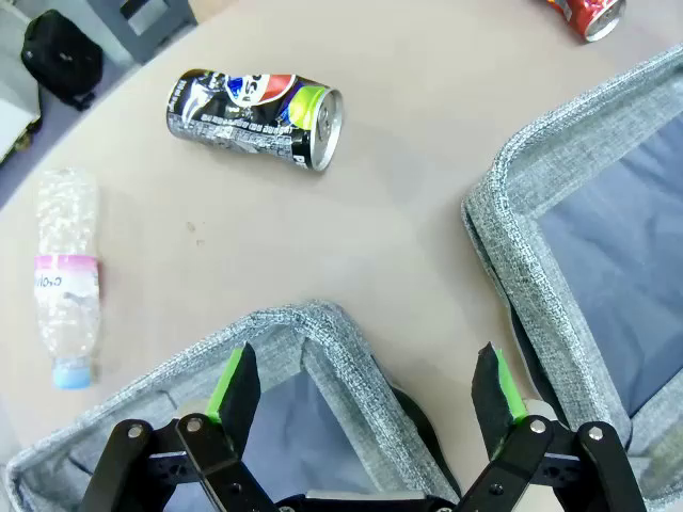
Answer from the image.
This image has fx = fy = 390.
how far is the dark printed can at (257, 116) from the black bag at (63, 54) in real life
Report lengths in centimeters. Format: JSON
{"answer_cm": 160.8}

Compute the depth of the point at (218, 336) in camera coordinates. Report lengths in centimeters. Format: JSON
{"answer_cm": 16.3}

depth of the dark printed can at (257, 116) relative to the point at (219, 353), how much more
Report lengths in centimeters. Format: JSON
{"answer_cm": 3.8}

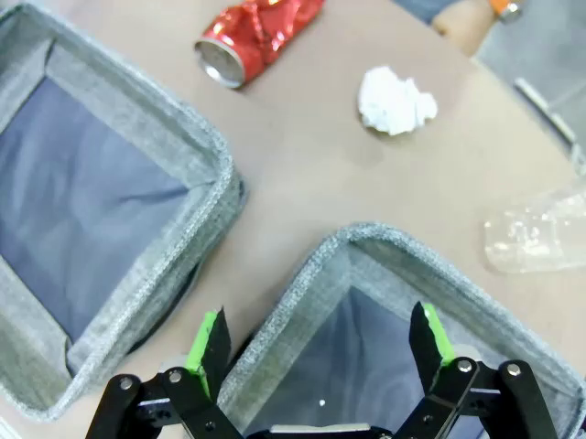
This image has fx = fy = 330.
how far is the point at (344, 196) from the point at (565, 196) in real life
Report lengths in centimeters. Format: JSON
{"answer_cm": 26.7}

Compute the depth of the point at (330, 39) in camera coordinates. Report lengths in centimeters. Format: JSON
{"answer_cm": 27.8}

depth of the point at (416, 197) relative to the point at (535, 360), how much more
Report lengths in centimeters. Format: JSON
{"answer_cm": 7.3}

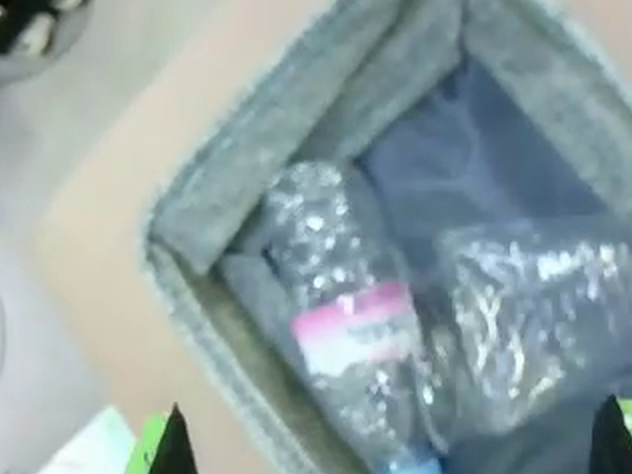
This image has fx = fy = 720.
how far is the pink-labelled bottle at (357, 337) from the point at (391, 185) in real life
Report lengths in centimeters. Format: JSON
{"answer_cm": 8.9}

Compute the depth of the point at (77, 83) in camera coordinates. Report lengths in centimeters. Format: JSON
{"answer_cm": 159.0}

depth of the point at (87, 233) relative to the pink-labelled bottle at (357, 337), how much more
Report lengths in centimeters. Format: JSON
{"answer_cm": 13.7}

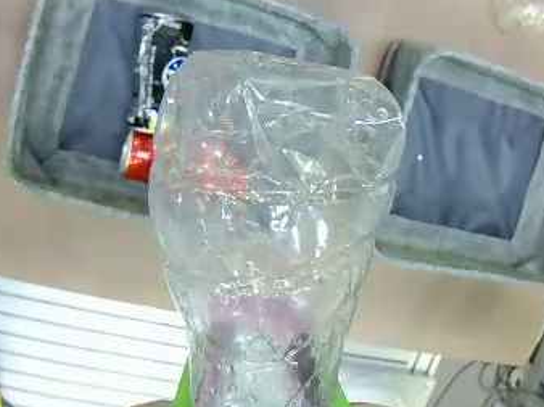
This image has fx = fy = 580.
how far is the bottle at (269, 251) from the point at (535, 271) in real life
Report lengths in centimeters. Format: JSON
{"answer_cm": 68.1}

Compute the depth of the point at (391, 343) in camera coordinates. Report lengths in centimeters. Format: JSON
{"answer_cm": 71.9}

depth of the point at (44, 140) relative to the point at (356, 214), how much more
Report lengths in centimeters. Format: JSON
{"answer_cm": 43.6}

